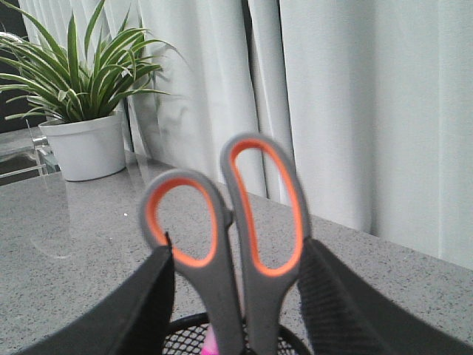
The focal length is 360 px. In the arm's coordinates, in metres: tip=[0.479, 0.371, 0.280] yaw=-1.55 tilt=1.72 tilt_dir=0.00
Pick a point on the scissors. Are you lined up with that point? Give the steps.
Scissors: pixel (222, 296)
Spot straight below the gripper: (242, 274)
Gap right in the image: about -0.007 m
Gap up in the image: about -0.004 m
Image right, in the arm's axes = (cos(yaw), sin(yaw)) = (cos(-1.55), sin(-1.55)) = (0.021, -1.000)
Image up, in the arm's axes = (-sin(yaw), cos(yaw)) = (1.000, 0.021)
Move = gap right * image right + gap up * image up = -0.007 * (0.021, -1.000) + (-0.004) * (1.000, 0.021) = (-0.004, 0.007) m
New position = tip + move = (0.479, 0.371) + (-0.004, 0.007) = (0.475, 0.378) m
Distance to move = sqrt((-0.004)^2 + 0.007^2) = 0.008 m
Lined up (within 0.02 m)? 0.008 < 0.02, so yes
